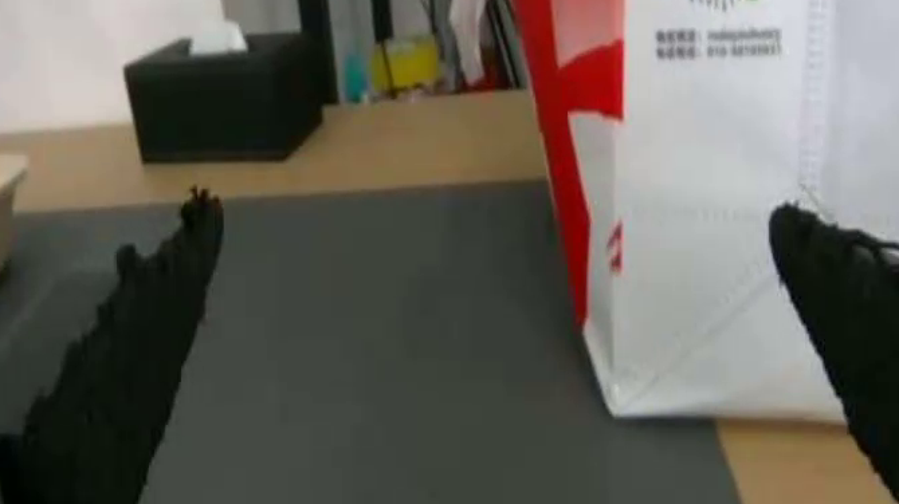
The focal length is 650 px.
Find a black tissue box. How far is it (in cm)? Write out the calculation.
Location: (248, 105)
Endpoints: (130, 102), (320, 95)
Size in the image = sqrt((320 - 130)^2 + (102 - 95)^2) = 190 px
Real size ≈ 22.9 cm
Distance from the camera = focal length * real size / size in the image = 650 * 22.9 / 190 = 78.3 cm
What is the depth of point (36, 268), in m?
0.612
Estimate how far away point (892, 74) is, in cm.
30.7
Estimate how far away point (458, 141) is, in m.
0.761
